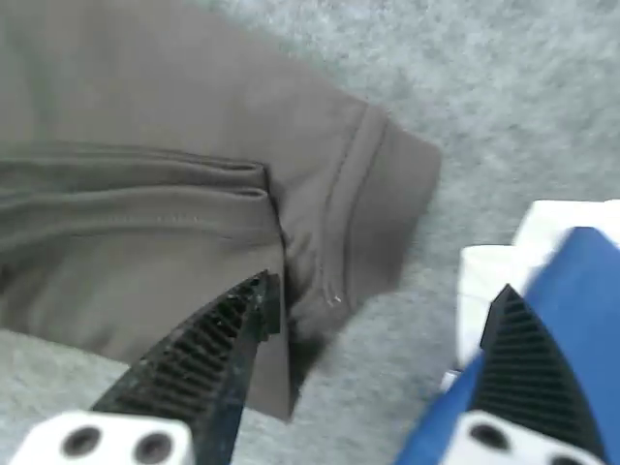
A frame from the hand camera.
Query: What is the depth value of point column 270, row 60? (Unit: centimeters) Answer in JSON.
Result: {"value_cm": 13.6}
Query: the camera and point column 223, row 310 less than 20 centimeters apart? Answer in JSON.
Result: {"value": true}
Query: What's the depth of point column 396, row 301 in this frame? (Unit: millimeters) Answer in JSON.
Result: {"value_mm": 172}
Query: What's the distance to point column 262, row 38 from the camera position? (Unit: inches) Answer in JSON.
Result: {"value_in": 5.3}
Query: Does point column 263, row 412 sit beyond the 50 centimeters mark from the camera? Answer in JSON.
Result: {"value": false}
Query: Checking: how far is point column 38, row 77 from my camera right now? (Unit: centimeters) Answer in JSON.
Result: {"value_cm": 14.2}
